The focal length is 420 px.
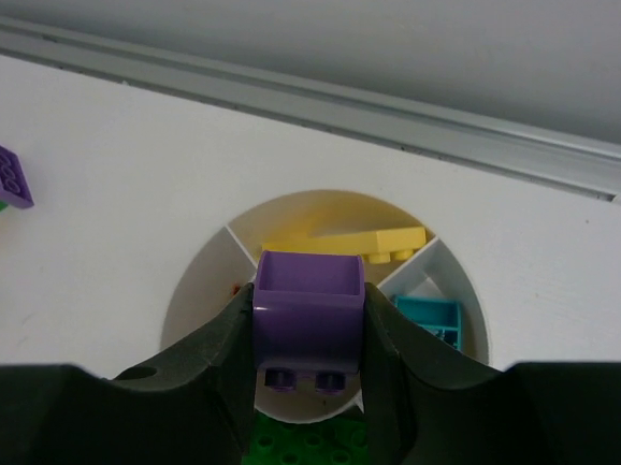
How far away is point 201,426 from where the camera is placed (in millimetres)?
65

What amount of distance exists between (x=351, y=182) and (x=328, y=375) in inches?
7.80

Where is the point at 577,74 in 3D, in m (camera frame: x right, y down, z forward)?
(0.180, -0.107, 0.280)

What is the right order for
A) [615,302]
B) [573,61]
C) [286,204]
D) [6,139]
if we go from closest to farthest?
[286,204]
[615,302]
[573,61]
[6,139]

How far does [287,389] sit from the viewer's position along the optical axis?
0.135 m

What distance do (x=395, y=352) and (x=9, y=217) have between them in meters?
0.396

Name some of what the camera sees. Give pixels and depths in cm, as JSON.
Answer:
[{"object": "purple brick", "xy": [308, 301], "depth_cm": 12.2}, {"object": "metal rail", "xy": [394, 118], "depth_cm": 34.0}, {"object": "flat yellow brick", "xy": [364, 244], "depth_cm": 18.1}, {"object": "teal brick", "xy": [429, 314], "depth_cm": 20.8}, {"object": "green brick", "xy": [308, 451], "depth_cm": 19.4}, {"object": "round white dish", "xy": [190, 290], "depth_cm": 21.8}]

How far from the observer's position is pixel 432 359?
0.081 meters

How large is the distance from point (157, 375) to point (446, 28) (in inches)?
11.78

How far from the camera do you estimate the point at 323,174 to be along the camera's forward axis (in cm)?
31.7

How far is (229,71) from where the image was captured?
39.5 centimetres

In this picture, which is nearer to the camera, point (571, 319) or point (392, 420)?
point (392, 420)

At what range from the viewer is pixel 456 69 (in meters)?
0.317

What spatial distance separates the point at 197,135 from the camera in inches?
13.94

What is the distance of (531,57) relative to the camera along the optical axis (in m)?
0.282

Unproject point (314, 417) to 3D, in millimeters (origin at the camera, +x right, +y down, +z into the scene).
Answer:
(1, 67, 153)

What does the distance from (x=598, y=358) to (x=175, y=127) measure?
0.348m

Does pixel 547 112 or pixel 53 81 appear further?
pixel 53 81
